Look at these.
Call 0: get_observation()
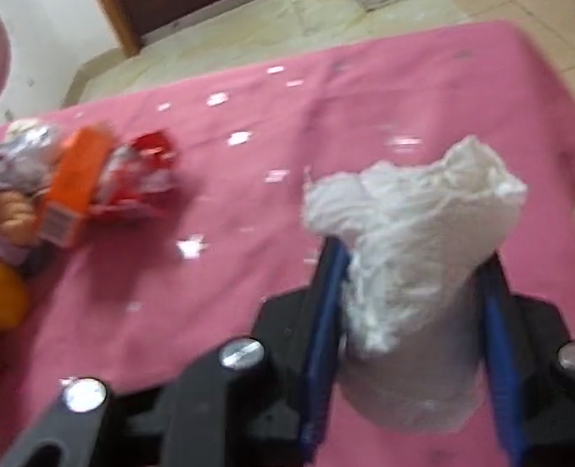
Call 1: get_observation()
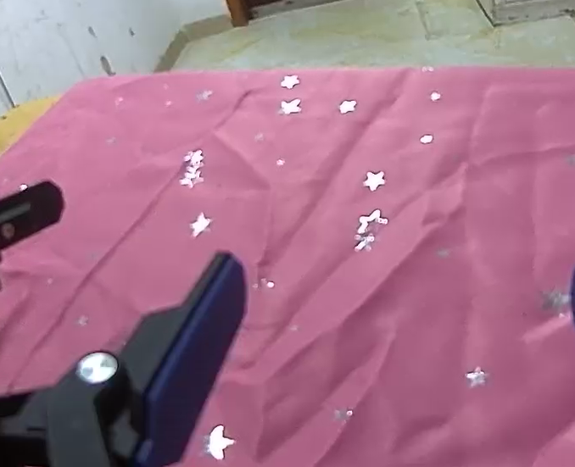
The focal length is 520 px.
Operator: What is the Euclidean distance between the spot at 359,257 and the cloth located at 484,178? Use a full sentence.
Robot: From the spot at 359,257 to the cloth located at 484,178 it is 0.066 meters.
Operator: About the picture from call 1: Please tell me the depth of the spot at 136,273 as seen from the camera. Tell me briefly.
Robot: The spot at 136,273 sits 0.244 meters from the camera.
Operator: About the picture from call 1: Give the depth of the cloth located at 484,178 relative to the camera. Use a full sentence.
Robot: Along the camera's viewing axis, the cloth located at 484,178 is 0.216 meters out.
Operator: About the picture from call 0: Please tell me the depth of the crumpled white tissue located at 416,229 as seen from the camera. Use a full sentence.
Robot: Relative to the camera, the crumpled white tissue located at 416,229 sits at a depth of 0.105 meters.
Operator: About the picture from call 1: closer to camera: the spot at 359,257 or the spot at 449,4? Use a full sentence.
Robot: Of the spot at 359,257 and the spot at 449,4, the one in front from the camera's view is the spot at 359,257.
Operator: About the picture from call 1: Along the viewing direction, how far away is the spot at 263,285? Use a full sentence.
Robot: The estimated depth of the spot at 263,285 from the camera is 0.216 meters.
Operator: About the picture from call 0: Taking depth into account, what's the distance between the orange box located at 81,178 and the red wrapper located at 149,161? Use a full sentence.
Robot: Measured point to point, the orange box located at 81,178 and the red wrapper located at 149,161 are 0.040 meters apart.
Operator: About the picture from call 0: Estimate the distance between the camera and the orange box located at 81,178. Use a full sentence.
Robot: Relative to the camera, the orange box located at 81,178 sits at a depth of 0.268 meters.
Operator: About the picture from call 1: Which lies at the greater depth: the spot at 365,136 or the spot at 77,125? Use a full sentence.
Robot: Between the spot at 365,136 and the spot at 77,125, the greater distance from the camera belongs to the spot at 77,125.
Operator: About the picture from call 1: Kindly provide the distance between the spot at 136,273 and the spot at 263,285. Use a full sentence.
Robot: distance from the spot at 136,273 to the spot at 263,285 is roughly 0.069 meters
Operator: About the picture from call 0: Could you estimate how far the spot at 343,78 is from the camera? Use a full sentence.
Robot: From where the picture was taken, the spot at 343,78 is about 0.293 meters away.
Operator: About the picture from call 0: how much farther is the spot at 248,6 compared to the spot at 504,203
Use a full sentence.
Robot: Subtracting the depth of the spot at 504,203 from that of the spot at 248,6 gives 2.294 meters.
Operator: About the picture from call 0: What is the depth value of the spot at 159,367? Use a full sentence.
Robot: From where the picture was taken, the spot at 159,367 is about 0.209 meters away.
